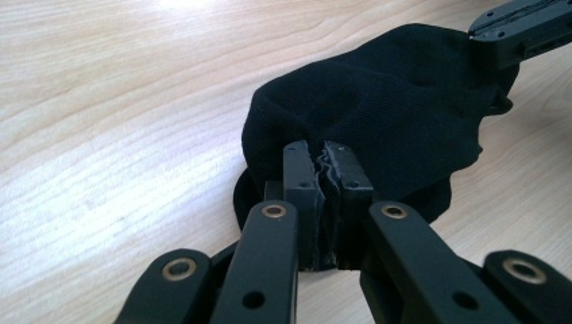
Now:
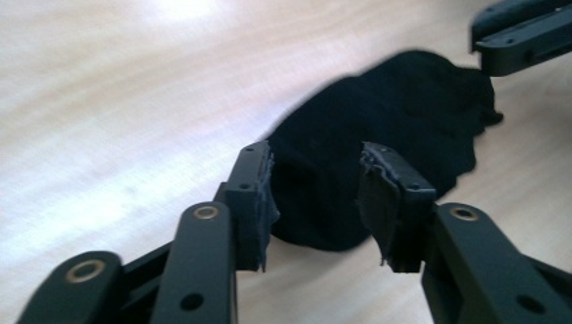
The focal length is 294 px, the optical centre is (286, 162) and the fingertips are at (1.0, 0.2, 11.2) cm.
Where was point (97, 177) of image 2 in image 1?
[89, 206]
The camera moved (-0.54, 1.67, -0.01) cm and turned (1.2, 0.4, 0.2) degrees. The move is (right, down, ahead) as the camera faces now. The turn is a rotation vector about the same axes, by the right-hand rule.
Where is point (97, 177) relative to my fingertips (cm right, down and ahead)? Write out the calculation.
In image 1: (89, 206)
Lens distortion: small
Without the rotation = (89, 206) rotated by (-1.2, -0.4, -0.2) degrees = (86, 213)
Shift in y = 213 - 177 = 36 px
Pixels from centre = 213 - 162 = 51 px
Depth = (focal length × move down - pixels from centre × move ahead) / shift = (294 × 1.67 - 51 × (-0.01)) / 36 = (490.98 - (-0.51)) / 36 = 491.49 / 36 = 13.7 cm
Right of the camera = (x - centre x) × depth / focal length = (97 - 286) × 13.7 / 294 = -8.8 cm
Down from the camera = (y - centre y) × depth / focal length = (177 - 162) × 13.7 / 294 = 0.7 cm
Offset = (right, down, depth) - fingertips = (-8.8, 0.7, 13.7) - (1.0, 0.2, 11.2) = (-9.8, 0.5, 2.5) cm
Would the fingertips close on that exact spot? no
